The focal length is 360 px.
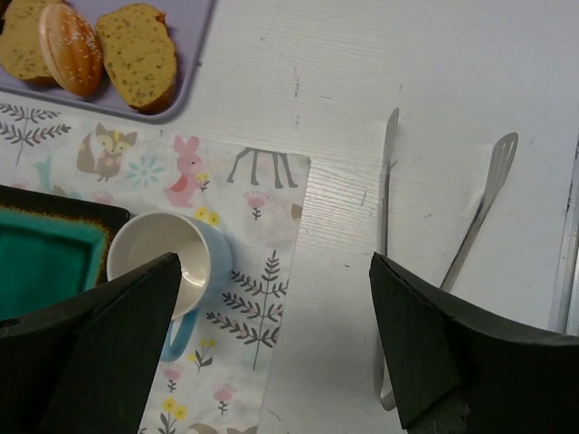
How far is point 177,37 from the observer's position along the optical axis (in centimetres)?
38.6

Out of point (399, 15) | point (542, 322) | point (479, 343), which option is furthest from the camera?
point (399, 15)

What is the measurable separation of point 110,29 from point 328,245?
12.65 inches

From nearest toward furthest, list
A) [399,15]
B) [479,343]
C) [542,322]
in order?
1. [479,343]
2. [542,322]
3. [399,15]

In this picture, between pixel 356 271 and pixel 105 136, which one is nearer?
pixel 356 271

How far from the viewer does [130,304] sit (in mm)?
103

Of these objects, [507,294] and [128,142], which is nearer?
[507,294]

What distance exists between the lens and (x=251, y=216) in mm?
361

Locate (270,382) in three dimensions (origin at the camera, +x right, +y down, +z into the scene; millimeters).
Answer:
(-18, 157, 346)

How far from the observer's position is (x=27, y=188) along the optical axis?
391mm

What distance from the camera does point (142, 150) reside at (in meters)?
0.380

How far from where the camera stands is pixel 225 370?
35.1 cm

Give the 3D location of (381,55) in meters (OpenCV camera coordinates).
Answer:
(0.094, -0.172, 0.363)

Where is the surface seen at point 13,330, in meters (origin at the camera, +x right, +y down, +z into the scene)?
(-0.055, 0.021, 0.069)

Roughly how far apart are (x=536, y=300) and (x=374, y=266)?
0.274 meters

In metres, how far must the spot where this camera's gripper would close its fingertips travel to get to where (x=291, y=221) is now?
0.209

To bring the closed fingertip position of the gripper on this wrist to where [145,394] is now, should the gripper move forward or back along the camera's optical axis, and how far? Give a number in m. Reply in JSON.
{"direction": "back", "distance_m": 0.035}

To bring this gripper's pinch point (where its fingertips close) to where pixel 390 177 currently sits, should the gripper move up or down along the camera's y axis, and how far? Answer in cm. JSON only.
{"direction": "up", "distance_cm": 6.1}

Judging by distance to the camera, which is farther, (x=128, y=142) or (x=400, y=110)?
(x=128, y=142)

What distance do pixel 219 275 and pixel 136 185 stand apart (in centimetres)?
15.7

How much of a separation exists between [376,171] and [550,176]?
0.165m

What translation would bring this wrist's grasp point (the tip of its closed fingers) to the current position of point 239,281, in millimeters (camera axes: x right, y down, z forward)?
(-45, 43, 208)

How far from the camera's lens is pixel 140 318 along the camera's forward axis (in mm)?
109

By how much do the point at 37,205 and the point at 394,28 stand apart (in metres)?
0.417

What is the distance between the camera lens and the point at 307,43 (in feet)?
1.222

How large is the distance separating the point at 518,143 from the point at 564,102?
59 millimetres

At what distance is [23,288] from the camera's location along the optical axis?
1.225 feet
